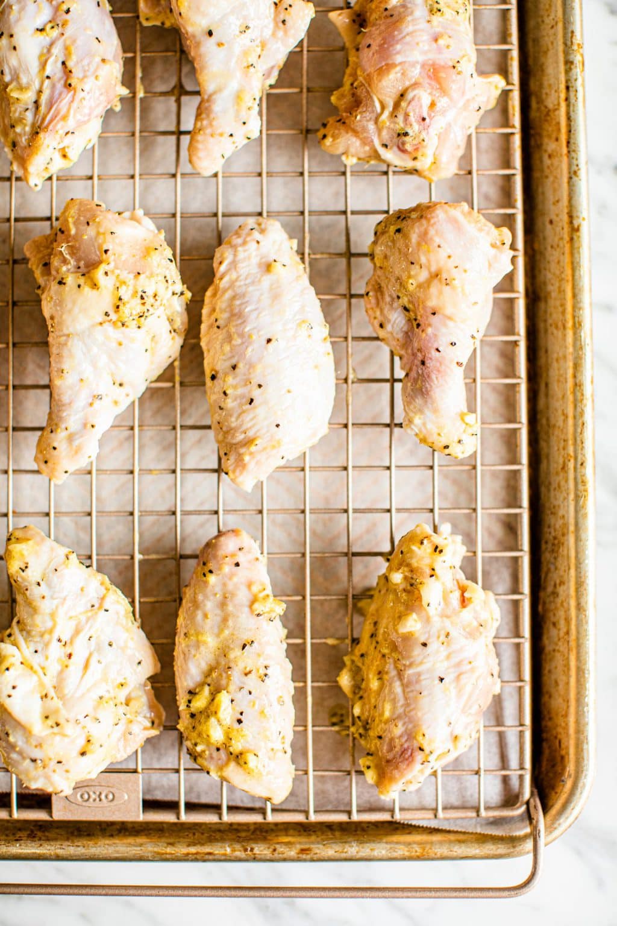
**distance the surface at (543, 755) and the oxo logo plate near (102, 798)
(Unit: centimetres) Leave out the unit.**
13.9

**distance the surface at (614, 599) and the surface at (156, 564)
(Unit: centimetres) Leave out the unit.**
15.1

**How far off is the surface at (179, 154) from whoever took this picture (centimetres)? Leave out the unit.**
37.6

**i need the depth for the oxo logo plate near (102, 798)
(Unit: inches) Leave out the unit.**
14.6

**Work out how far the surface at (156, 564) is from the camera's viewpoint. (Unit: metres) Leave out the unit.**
0.389

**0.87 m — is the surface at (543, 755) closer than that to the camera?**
Yes

